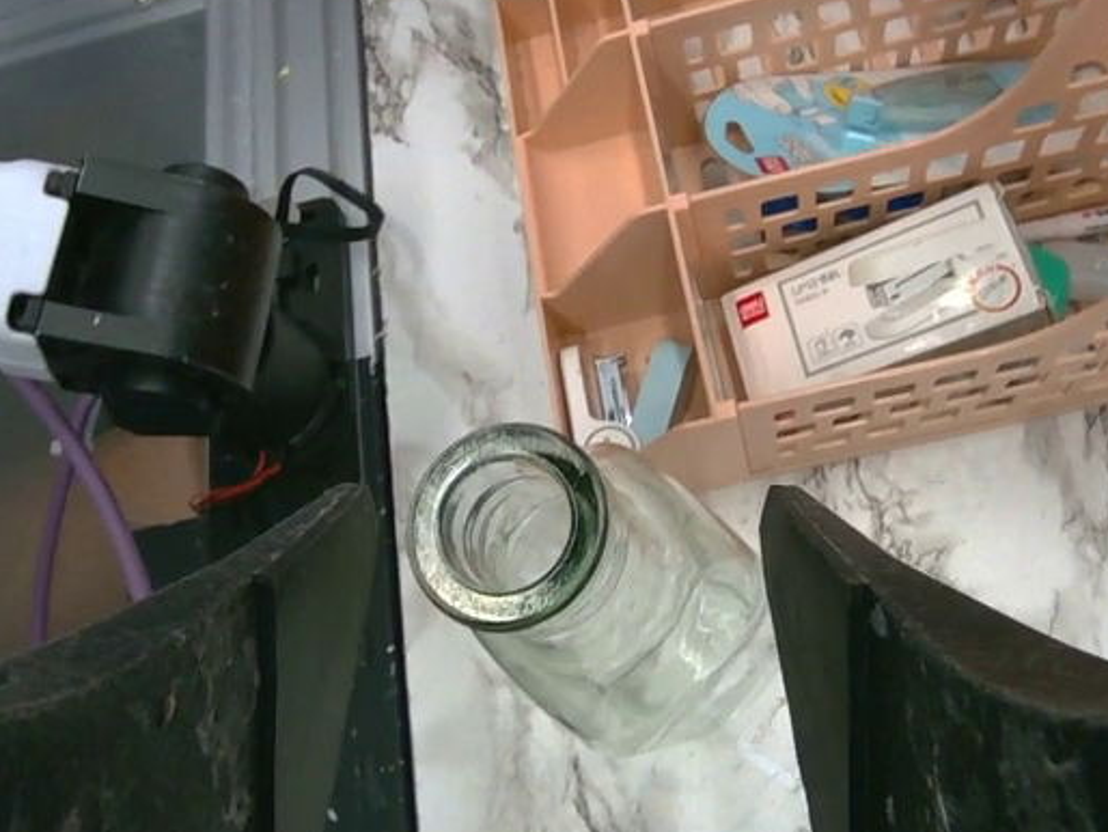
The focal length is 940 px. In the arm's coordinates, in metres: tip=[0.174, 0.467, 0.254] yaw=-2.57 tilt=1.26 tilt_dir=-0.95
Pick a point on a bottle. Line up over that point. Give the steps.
Bottle: pixel (570, 552)
Going straight down, the gripper lands at: (571, 506)
Gap right in the picture ≈ 0.004 m
Gap up in the picture ≈ -0.011 m
Picture right, in the arm's axes = (cos(yaw), sin(yaw)) = (cos(-2.57), sin(-2.57)) = (-0.841, -0.541)
Picture up, in the arm's axes = (-sin(yaw), cos(yaw)) = (0.541, -0.841)
Move = gap right × picture right + gap up × picture up = 0.004 × (-0.841, -0.541) + (-0.011) × (0.541, -0.841) = (-0.009, 0.007) m
New position = tip + move = (0.174, 0.467) + (-0.009, 0.007) = (0.165, 0.474) m
Length of the move = √((-0.009)² + 0.007²) = 0.011 m
Lined up already (within 0.02 m)? 0.011 < 0.02, so yes
